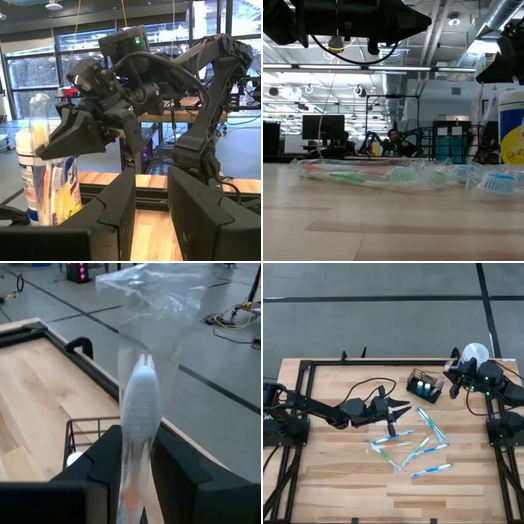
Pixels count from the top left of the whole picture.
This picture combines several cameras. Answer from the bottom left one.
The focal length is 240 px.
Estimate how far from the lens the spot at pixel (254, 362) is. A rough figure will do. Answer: 2.4 metres
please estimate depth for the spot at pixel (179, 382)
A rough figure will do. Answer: 2.1 metres
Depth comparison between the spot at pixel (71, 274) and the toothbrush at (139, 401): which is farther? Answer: The spot at pixel (71, 274)
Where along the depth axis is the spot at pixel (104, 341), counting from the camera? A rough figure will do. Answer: 2.6 metres
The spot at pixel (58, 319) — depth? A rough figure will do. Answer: 3.1 metres
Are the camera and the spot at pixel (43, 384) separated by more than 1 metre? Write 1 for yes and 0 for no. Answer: 0
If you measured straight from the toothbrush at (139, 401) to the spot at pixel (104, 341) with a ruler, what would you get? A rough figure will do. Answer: 2.6 metres
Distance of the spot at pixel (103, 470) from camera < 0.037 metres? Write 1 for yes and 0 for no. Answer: 0
